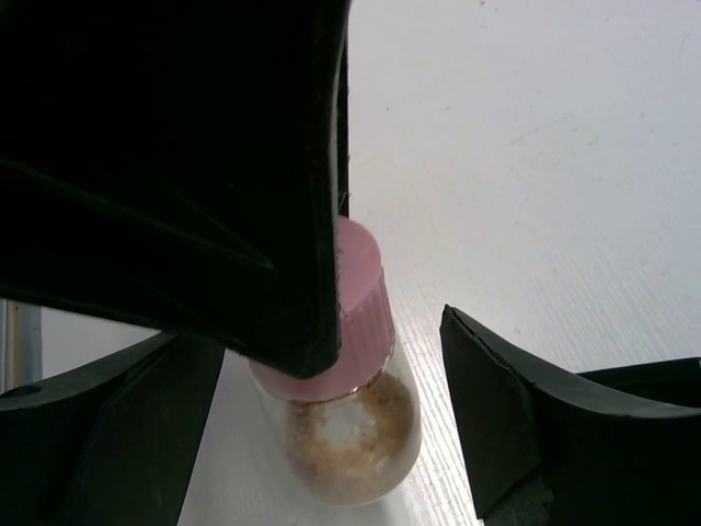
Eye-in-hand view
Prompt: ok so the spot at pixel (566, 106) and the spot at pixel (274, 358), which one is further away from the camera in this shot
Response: spot at pixel (566, 106)

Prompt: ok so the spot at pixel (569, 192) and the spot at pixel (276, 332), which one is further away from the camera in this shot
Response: spot at pixel (569, 192)

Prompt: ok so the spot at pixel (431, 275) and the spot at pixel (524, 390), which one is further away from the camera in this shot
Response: spot at pixel (431, 275)

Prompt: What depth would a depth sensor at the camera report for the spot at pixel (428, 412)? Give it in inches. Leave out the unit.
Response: 10

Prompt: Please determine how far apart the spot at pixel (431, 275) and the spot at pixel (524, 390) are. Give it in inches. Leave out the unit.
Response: 9

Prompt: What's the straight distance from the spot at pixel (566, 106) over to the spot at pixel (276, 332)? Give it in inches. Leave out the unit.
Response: 15

